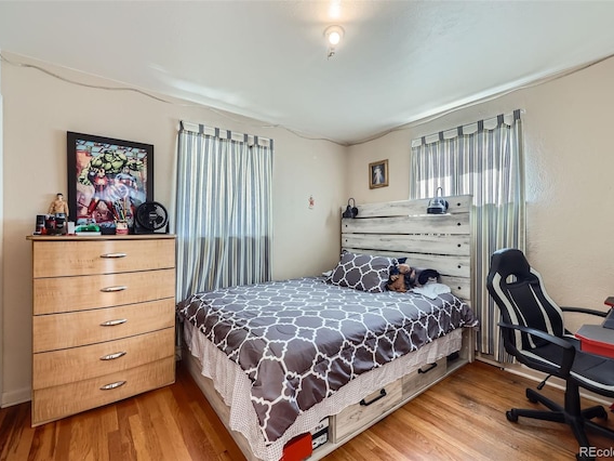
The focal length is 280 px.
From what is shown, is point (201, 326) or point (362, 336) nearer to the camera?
point (362, 336)

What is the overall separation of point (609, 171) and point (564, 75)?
80 centimetres

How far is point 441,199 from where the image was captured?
268 centimetres

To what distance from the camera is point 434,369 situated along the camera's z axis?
227 cm

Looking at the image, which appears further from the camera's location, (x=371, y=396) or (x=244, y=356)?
(x=371, y=396)

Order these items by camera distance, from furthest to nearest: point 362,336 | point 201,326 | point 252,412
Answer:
point 201,326 > point 362,336 > point 252,412

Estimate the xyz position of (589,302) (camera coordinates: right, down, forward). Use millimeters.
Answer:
(2067, 526, 2099)

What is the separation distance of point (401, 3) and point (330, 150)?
2.25 m

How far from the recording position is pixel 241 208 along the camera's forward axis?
288 cm

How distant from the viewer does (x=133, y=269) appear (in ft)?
6.55

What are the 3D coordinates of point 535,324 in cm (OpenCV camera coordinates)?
(152, 62, 191)

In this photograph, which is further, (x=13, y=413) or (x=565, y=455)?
(x=13, y=413)

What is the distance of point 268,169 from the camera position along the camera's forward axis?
3.07 metres

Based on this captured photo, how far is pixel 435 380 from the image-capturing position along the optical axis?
228cm

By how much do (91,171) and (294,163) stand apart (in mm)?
1966

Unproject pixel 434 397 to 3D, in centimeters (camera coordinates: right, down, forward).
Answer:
(93, 123, 209)

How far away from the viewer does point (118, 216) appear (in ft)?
7.35

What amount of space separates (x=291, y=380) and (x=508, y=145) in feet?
8.41

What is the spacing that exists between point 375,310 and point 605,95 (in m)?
2.22

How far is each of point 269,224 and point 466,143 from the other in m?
2.10

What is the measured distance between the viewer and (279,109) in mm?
2815

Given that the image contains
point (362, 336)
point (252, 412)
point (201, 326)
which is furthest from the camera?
point (201, 326)

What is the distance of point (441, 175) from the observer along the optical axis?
2868 mm
